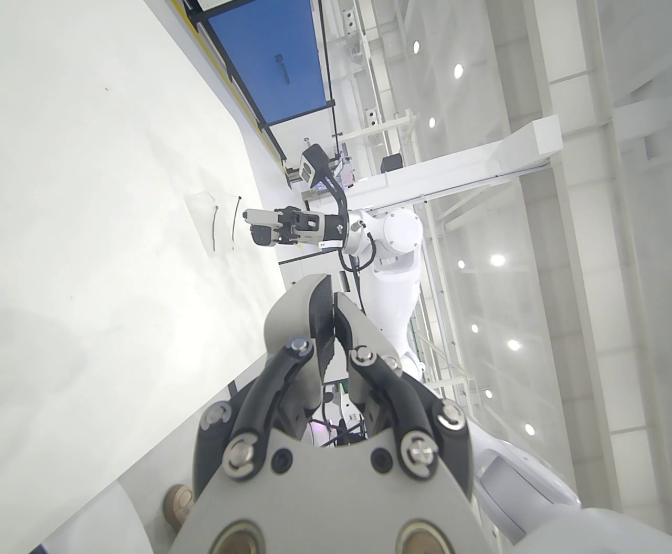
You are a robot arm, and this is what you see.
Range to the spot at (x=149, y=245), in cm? 26.2 cm
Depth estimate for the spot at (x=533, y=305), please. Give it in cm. 298.4 cm
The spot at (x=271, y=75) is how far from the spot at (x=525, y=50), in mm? 2890 mm
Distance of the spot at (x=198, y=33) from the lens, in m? 1.392 m
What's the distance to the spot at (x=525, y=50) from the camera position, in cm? 255.9 cm
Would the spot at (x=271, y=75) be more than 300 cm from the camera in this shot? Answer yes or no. no
